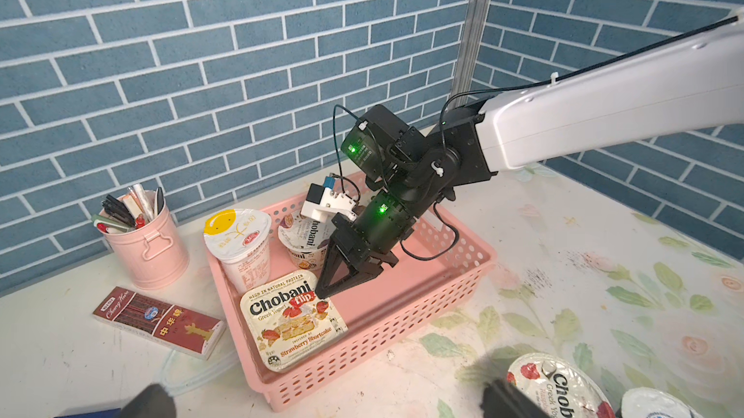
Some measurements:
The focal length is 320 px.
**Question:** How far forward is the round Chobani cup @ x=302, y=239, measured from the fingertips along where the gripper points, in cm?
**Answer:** 35 cm

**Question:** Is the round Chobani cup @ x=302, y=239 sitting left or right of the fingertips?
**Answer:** left

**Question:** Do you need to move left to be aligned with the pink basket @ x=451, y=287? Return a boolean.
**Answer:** false

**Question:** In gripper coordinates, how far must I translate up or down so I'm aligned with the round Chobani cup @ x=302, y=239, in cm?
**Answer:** 18 cm down

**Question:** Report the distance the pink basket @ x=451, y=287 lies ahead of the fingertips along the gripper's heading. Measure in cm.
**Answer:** 26 cm

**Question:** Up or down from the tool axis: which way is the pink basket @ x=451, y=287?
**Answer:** down

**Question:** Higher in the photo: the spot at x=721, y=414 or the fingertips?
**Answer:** the fingertips

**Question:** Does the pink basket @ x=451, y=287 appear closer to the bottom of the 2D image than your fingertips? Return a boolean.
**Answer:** false

